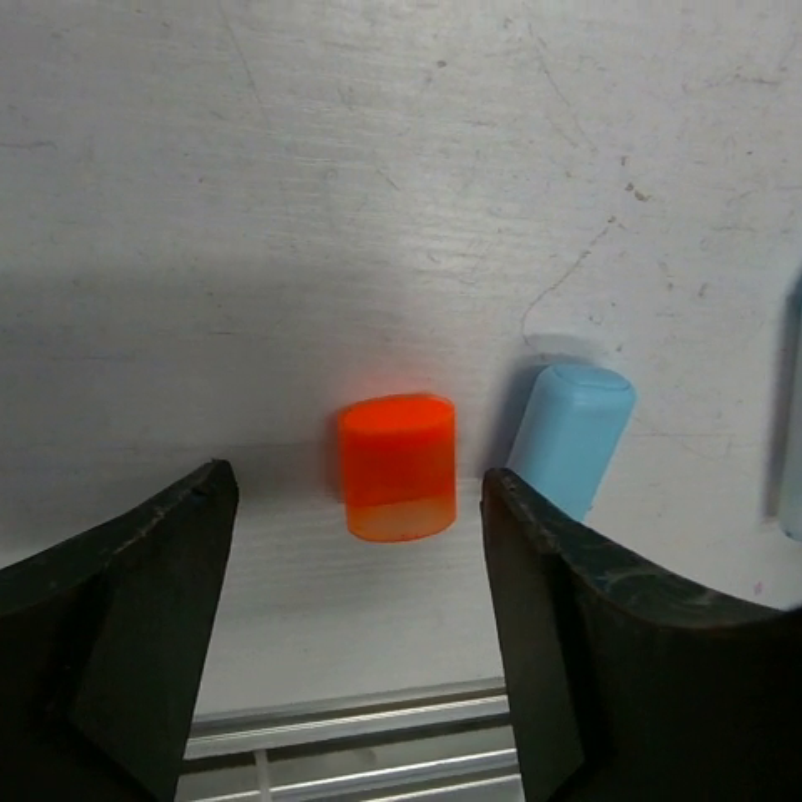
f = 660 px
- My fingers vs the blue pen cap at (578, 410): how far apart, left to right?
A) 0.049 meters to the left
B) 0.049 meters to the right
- B
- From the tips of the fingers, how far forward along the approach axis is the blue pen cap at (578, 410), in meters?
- 0.009 meters
